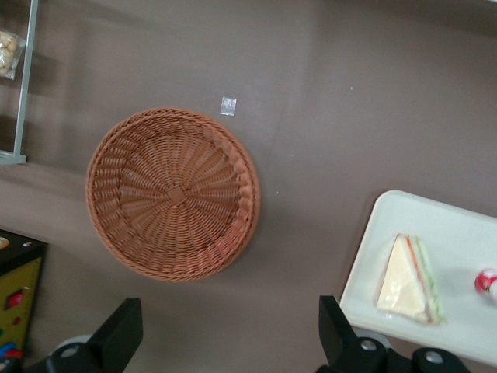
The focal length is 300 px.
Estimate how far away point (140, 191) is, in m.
0.55
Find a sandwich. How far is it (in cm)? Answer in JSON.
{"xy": [410, 278], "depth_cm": 55.9}
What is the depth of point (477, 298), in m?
0.56
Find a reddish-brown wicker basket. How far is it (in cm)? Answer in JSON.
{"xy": [116, 156], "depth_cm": 51.8}
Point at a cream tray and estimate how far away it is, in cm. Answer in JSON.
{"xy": [466, 226], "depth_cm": 54.4}
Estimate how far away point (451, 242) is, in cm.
54.9
